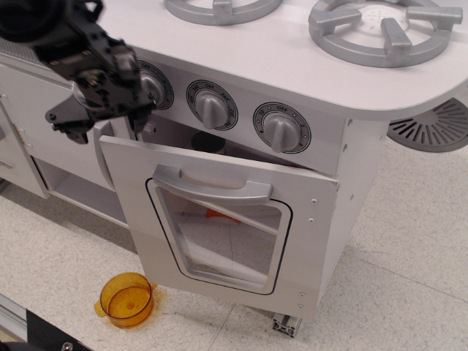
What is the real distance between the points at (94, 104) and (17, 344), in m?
0.193
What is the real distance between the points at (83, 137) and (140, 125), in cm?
5.8
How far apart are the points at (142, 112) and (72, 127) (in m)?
0.067
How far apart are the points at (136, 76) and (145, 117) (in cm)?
9.6
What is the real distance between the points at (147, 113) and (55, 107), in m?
0.083
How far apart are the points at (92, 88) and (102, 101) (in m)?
0.028
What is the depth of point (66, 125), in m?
0.421
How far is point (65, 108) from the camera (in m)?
0.410
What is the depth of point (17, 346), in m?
0.257
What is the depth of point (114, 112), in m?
0.409
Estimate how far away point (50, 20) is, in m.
0.231
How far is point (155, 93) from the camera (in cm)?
42.7
